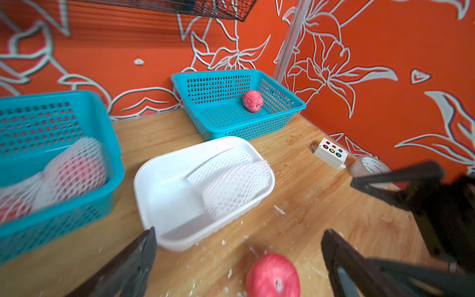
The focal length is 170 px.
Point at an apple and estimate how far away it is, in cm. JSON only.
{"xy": [273, 276], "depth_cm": 22.2}
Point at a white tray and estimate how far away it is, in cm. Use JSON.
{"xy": [169, 201], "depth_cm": 32.4}
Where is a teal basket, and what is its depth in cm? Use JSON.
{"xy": [45, 121], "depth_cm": 32.4}
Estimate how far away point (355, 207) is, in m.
0.42
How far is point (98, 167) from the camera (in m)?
0.28
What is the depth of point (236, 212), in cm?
27.5
